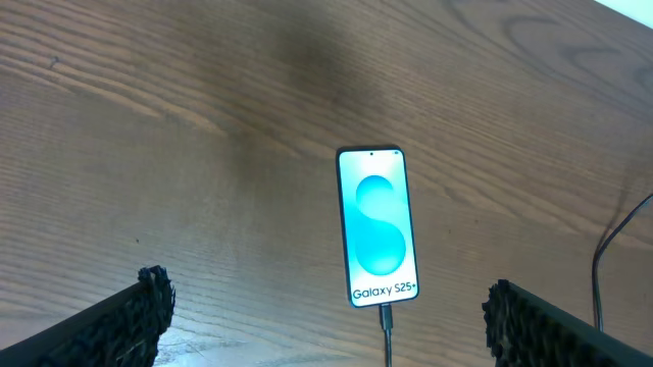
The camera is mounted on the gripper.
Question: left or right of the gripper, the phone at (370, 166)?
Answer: Right

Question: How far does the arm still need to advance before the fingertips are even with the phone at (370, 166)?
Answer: ~24.7 centimeters

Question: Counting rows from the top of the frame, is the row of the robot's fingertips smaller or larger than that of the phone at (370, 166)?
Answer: Larger

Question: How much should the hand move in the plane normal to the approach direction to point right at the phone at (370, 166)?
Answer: Right by 4.3 centimeters, down by 6.4 centimeters

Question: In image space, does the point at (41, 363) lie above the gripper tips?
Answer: No

